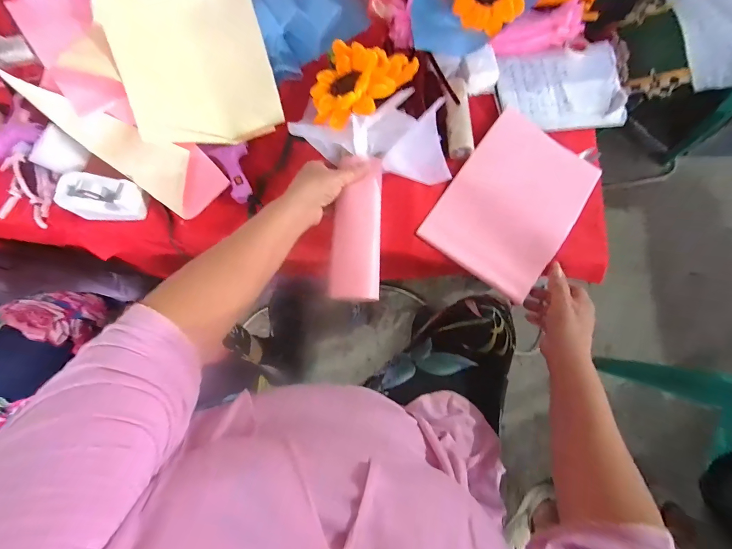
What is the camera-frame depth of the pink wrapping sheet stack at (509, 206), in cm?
49.5
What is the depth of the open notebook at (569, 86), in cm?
51.3
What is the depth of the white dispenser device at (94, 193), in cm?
45.3
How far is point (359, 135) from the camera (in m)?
0.382
